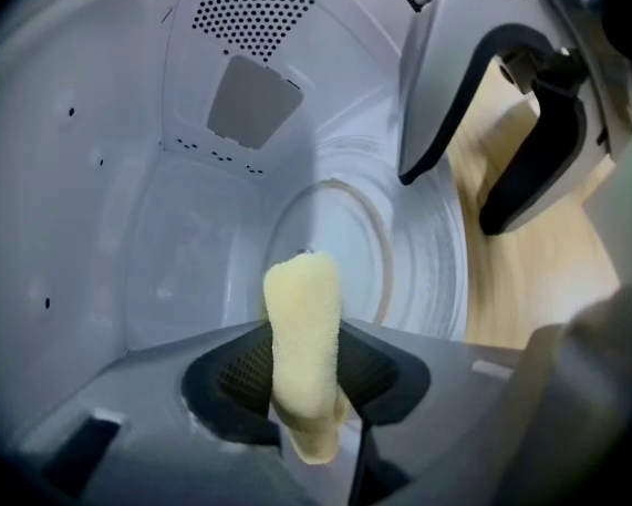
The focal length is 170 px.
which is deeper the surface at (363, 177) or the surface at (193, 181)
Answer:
The surface at (193, 181).
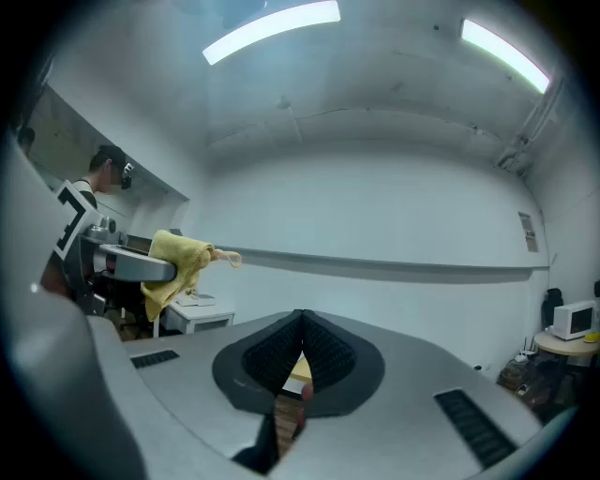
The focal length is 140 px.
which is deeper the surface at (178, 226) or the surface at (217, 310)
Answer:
The surface at (178, 226).
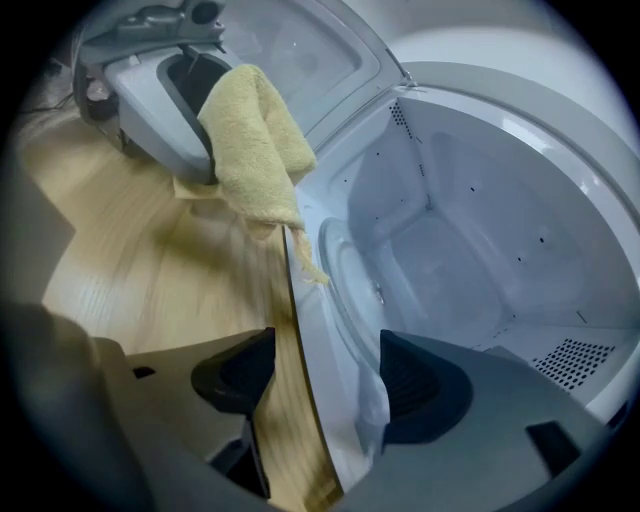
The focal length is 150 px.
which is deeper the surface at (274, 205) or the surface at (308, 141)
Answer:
The surface at (308, 141).
